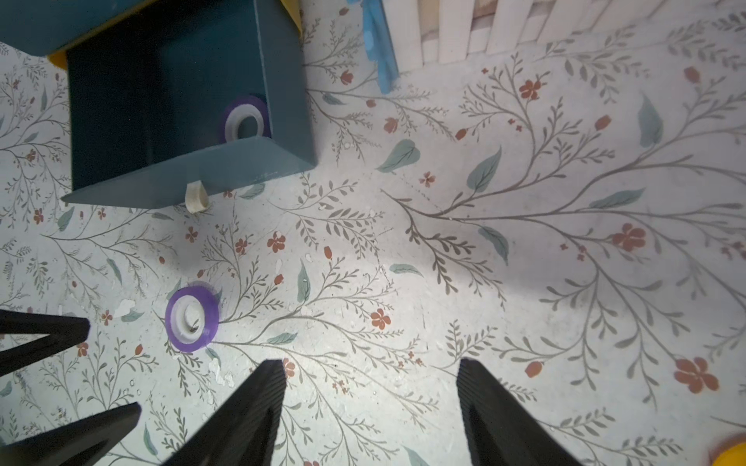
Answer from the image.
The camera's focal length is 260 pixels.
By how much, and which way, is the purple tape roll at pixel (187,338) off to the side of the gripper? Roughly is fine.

left 0.17 m

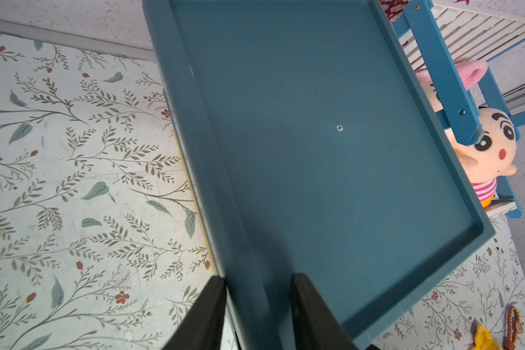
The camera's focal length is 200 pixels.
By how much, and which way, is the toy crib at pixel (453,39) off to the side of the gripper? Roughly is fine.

right 0.28 m

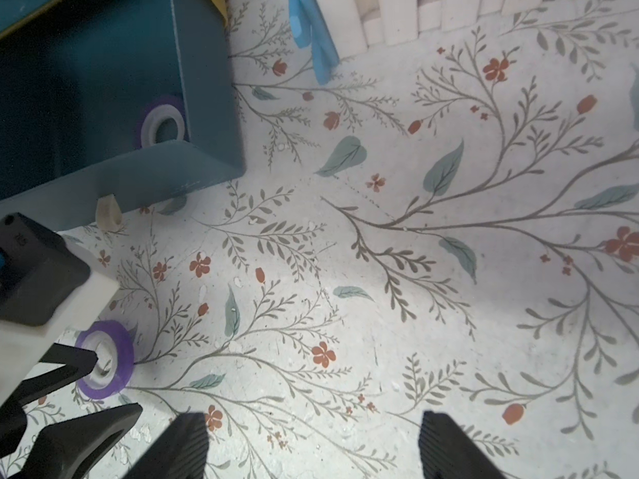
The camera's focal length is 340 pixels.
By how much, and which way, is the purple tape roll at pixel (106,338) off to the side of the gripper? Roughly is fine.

left 0.16 m

